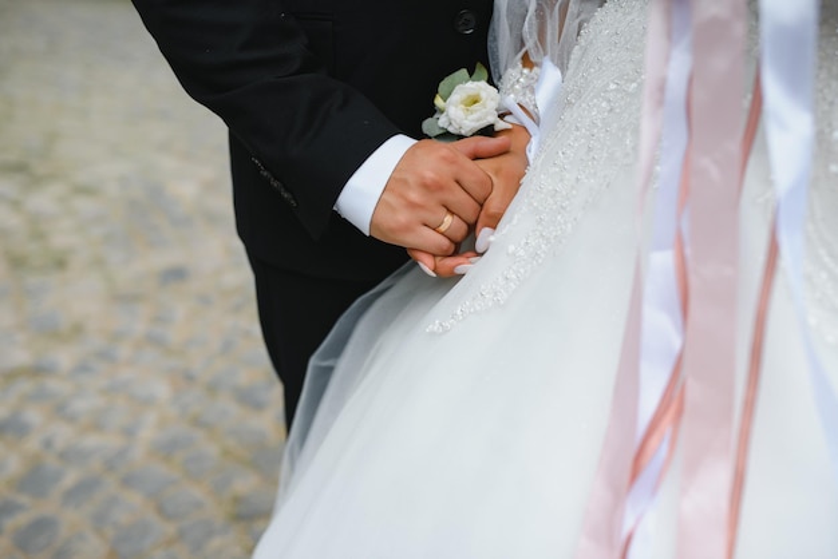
Q: In the real world, how long is the white shirt cuff? Use a full sentence.
A: The estimated length of the white shirt cuff is 0.09 metres.
Q: narrower than 0.2 metres, the boutonniere? (Y/N)
A: Y.
Q: Can you estimate how far the white shirt cuff at (371,182) is from the boutonniere at (465,106)? Use a full sentence.
A: Taking depth into account, the boutonniere at (465,106) and the white shirt cuff at (371,182) are 0.11 metres apart.
Q: Estimate how far from the lens the white shirt cuff is. Use a full sentence.
A: From the viewpoint of this photo, the white shirt cuff is 1.19 metres away.
